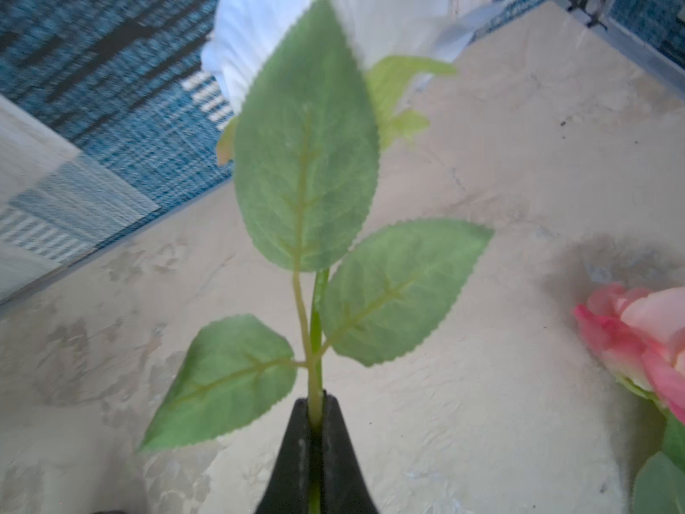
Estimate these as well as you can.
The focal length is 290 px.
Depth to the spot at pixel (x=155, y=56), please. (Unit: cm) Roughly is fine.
25 centimetres.

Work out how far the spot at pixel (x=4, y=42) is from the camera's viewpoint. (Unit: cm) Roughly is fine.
21 centimetres.

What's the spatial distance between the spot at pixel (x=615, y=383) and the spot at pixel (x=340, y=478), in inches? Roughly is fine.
9 inches.

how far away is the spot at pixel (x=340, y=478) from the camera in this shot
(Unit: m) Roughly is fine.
0.06 metres.

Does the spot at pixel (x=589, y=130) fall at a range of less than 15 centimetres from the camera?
No.

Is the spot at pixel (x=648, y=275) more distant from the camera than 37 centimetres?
No.

